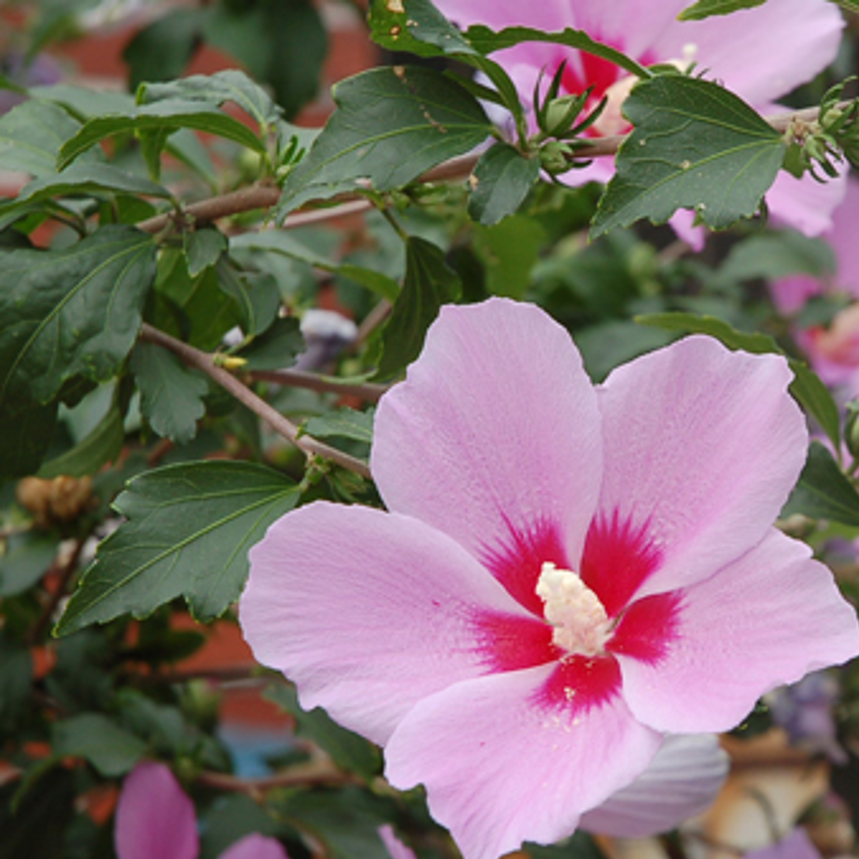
Input: What's the range from the camera to the thin stem @ (252, 400)?
Output: The thin stem @ (252, 400) sits about 369 millimetres away.
Input: What's the distance to the petal with pink veins @ (377, 613) from the camera position?
Output: Depth: 324 millimetres.
Input: How far away from the viewer does the rose of sharon blossom @ (552, 570) sit?
Output: Around 333 millimetres.
Input: What's the z-distance of the green leaf @ (181, 542) from the camera?
Output: Approximately 354 millimetres.
Input: What's the depth to the point at (621, 717)?
Output: Estimated at 323 millimetres.
